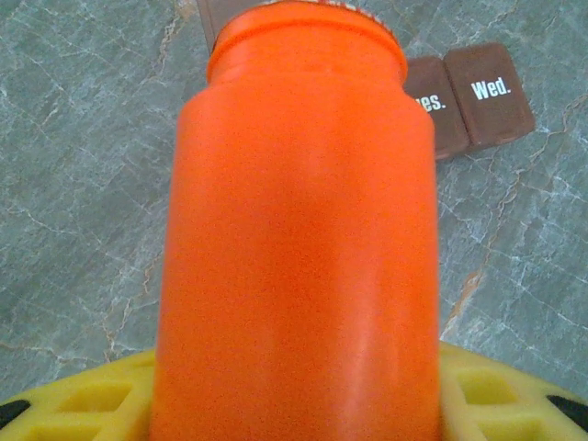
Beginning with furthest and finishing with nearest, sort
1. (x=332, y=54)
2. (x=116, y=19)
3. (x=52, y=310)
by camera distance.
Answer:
(x=116, y=19)
(x=52, y=310)
(x=332, y=54)

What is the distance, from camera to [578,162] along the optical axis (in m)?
0.163

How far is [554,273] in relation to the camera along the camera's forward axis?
0.502ft

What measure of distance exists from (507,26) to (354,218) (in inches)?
6.87

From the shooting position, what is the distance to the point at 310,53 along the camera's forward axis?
0.061 m

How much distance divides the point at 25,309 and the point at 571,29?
0.266 meters

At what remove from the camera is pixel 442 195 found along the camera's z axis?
0.153 meters

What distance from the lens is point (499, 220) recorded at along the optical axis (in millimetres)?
154

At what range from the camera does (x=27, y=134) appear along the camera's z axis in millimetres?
136

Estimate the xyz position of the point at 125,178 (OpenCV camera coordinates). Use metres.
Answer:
(-0.063, -0.016, 0.138)

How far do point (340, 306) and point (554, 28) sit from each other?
0.200m

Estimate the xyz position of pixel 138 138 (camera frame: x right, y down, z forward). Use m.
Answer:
(-0.059, -0.032, 0.141)

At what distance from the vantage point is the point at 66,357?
125 mm

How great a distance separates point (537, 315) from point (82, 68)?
0.211 metres

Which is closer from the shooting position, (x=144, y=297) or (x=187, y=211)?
(x=187, y=211)

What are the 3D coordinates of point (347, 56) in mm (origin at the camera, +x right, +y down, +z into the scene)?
(10, -29, 62)

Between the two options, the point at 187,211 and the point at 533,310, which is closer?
the point at 187,211

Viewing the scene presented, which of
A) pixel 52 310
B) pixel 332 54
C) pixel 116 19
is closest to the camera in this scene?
pixel 332 54

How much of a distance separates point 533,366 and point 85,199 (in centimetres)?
18.8

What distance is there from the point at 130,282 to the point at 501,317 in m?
0.147

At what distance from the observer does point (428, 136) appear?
0.221ft

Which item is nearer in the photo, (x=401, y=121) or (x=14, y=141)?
(x=401, y=121)

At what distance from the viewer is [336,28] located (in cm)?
6.2
